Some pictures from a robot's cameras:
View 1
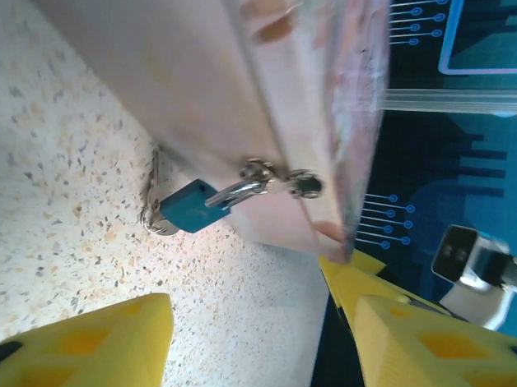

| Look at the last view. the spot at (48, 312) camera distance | 0.12 meters |
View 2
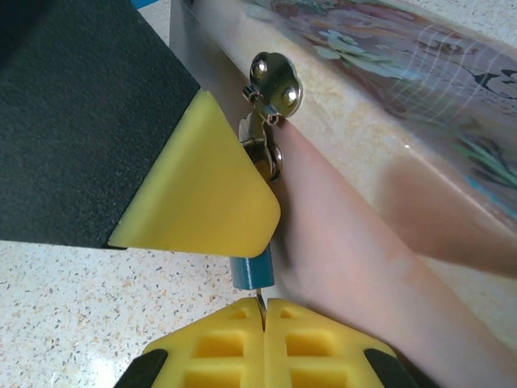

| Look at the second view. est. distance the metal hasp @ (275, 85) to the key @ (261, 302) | 0.06 meters |
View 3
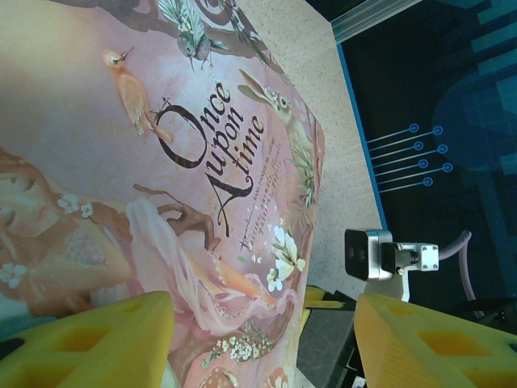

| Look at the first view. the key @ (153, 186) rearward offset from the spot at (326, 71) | 0.06 meters |
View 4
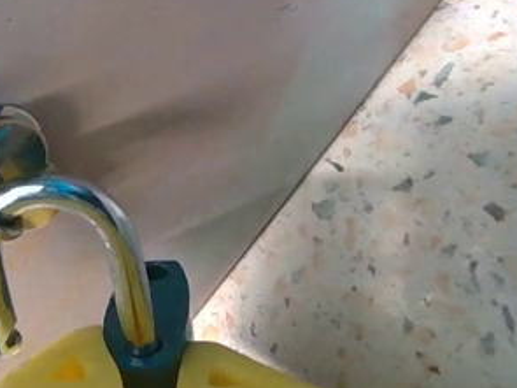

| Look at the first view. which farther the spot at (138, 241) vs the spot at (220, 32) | the spot at (138, 241) |
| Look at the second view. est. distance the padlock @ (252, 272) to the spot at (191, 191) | 0.04 meters |
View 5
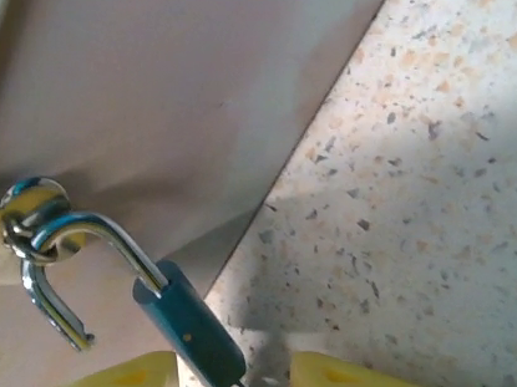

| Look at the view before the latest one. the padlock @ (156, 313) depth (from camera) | 0.09 meters |
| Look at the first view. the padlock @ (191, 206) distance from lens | 0.15 meters |
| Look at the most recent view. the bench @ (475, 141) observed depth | 0.09 meters |
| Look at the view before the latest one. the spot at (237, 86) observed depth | 0.10 meters |
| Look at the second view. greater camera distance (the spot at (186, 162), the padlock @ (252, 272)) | the padlock @ (252, 272) |
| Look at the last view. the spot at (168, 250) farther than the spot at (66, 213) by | 0.03 meters |
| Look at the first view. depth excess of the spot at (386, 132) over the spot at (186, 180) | 0.62 meters |
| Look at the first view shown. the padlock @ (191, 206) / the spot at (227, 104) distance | 0.06 meters |
